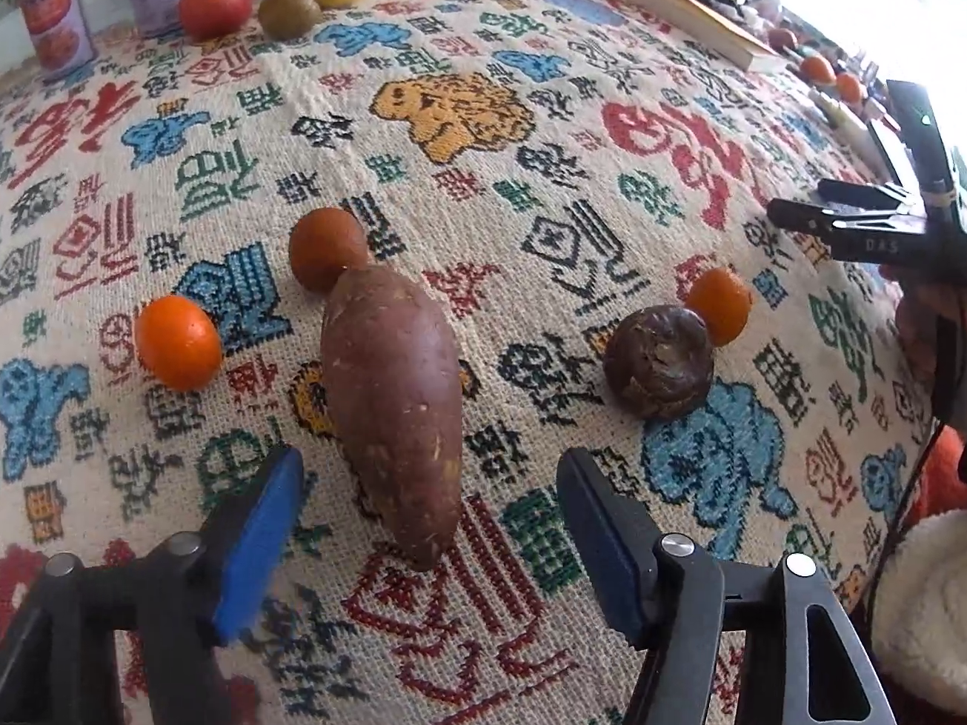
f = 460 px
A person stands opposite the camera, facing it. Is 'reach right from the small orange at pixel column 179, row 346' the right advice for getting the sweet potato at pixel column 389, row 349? no
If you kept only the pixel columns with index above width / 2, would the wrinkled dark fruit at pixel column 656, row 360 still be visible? yes
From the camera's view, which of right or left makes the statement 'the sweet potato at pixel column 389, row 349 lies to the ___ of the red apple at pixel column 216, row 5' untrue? left
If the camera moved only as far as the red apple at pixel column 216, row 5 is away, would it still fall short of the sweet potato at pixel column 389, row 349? no
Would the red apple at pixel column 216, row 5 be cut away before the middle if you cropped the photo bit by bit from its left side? yes
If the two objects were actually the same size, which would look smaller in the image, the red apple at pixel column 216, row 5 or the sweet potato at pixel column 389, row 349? the red apple
